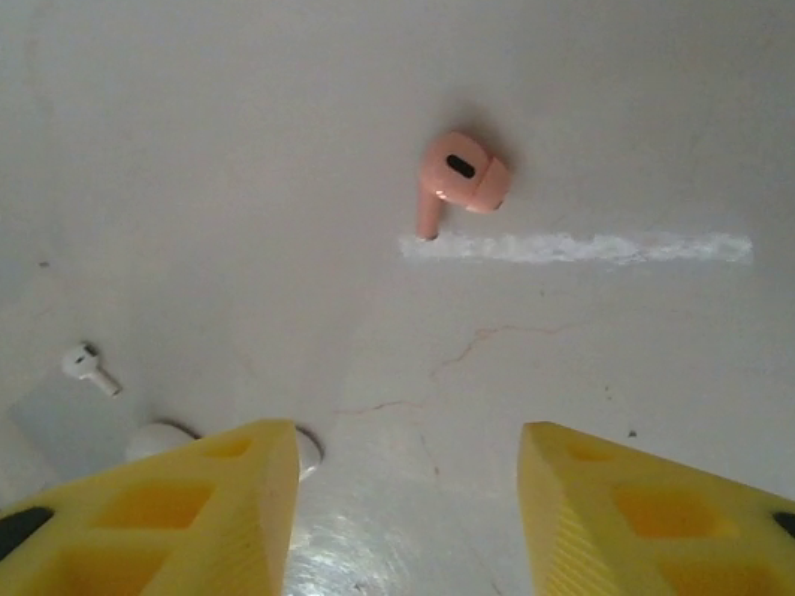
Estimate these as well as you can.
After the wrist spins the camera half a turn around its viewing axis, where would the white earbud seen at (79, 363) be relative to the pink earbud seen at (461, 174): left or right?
right
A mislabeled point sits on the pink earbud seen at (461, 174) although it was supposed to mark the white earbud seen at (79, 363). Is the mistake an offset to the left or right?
right
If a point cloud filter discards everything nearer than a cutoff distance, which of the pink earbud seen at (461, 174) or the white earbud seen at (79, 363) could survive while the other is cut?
the white earbud
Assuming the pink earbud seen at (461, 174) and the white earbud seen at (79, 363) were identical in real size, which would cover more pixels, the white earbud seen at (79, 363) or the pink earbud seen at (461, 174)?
the pink earbud
